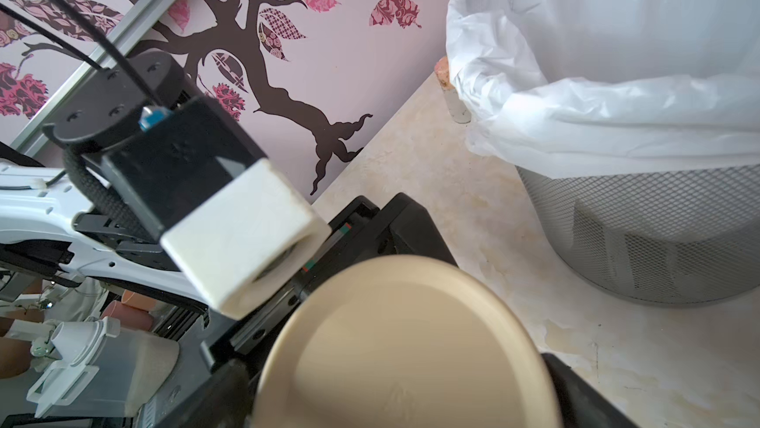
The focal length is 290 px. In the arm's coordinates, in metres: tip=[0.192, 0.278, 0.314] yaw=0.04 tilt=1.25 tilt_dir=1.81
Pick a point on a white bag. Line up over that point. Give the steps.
White bag: pixel (636, 62)
Spot straight below the gripper: (393, 374)
Error right in the image: about 0.189 m
Error up in the image: about 0.256 m
Image right, in the arm's axes = (cos(yaw), sin(yaw)) = (cos(0.04), sin(0.04)) = (0.999, 0.040)
Image up, in the arm's axes = (-sin(yaw), cos(yaw)) = (-0.040, 0.999)
Move = error right * image right + error up * image up = 0.189 * (0.999, 0.040) + 0.256 * (-0.040, 0.999) = (0.179, 0.263) m
Goal = tip + move = (0.192, 0.278) + (0.179, 0.263) = (0.371, 0.541) m
Distance to move = sqrt(0.179^2 + 0.263^2) = 0.318 m
Lined up before moving (within 0.02 m)? 0.318 >= 0.02, so no
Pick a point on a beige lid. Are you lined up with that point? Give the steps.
Beige lid: pixel (432, 380)
Spot straight below the gripper: (393, 374)
Error right in the image: about 0.017 m
Error up in the image: about -0.005 m
Image right, in the arm's axes = (cos(yaw), sin(yaw)) = (cos(0.04), sin(0.04)) = (0.999, 0.040)
Image up, in the arm's axes = (-sin(yaw), cos(yaw)) = (-0.040, 0.999)
Move = error right * image right + error up * image up = 0.017 * (0.999, 0.040) + (-0.005) * (-0.040, 0.999) = (0.017, -0.004) m
Goal = tip + move = (0.192, 0.278) + (0.017, -0.004) = (0.209, 0.274) m
Distance to move = sqrt(0.017^2 + (-0.004)^2) = 0.017 m
Lined up (within 0.02 m)? 0.017 < 0.02, so yes
